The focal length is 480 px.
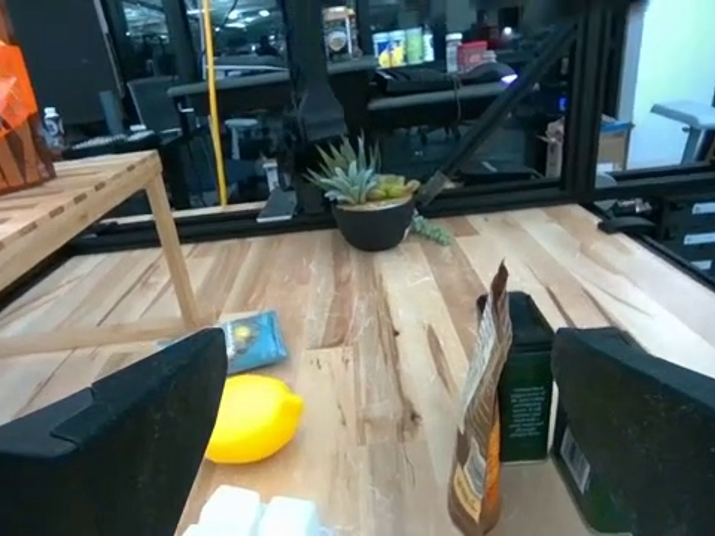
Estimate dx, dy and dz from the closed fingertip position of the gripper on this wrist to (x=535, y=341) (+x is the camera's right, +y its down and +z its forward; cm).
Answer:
(8.9, 1.9, 15.0)

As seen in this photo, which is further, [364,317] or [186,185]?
[186,185]

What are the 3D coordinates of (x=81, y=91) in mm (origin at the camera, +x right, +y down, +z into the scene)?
(-1466, -936, 2484)

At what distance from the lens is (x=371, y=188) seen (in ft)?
1.952

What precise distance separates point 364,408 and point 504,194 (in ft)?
1.575

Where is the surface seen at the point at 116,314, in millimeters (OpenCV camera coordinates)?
(-272, 53, 529)

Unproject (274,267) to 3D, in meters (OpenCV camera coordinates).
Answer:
(-0.106, -0.001, 0.614)

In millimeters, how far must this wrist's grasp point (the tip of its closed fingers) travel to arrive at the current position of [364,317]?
363

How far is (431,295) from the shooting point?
1.647 ft

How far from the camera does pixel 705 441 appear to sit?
0.227 feet

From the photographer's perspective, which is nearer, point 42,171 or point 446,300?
point 42,171

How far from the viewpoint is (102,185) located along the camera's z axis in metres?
0.307

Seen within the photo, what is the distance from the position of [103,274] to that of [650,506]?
0.692 m

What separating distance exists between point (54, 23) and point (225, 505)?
299.6 cm

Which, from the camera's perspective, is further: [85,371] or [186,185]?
[186,185]

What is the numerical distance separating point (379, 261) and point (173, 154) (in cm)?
190.7

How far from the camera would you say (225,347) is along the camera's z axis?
10.5cm

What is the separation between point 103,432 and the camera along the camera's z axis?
2.37 inches

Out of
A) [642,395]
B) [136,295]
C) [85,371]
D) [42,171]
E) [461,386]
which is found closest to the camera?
[642,395]

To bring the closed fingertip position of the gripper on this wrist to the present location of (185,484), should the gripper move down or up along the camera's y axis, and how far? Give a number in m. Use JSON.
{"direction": "down", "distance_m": 0.019}

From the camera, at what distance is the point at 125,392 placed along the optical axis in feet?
0.234

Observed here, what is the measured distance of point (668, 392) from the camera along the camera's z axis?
0.077m

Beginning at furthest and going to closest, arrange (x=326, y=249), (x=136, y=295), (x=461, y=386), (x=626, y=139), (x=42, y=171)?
(x=626, y=139), (x=326, y=249), (x=136, y=295), (x=461, y=386), (x=42, y=171)

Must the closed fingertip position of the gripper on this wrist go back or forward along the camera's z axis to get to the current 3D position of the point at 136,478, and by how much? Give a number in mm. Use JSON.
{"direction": "back", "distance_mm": 42}

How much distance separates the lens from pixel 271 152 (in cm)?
65.7

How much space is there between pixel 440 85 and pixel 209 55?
520 mm

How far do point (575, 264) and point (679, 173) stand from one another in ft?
1.078
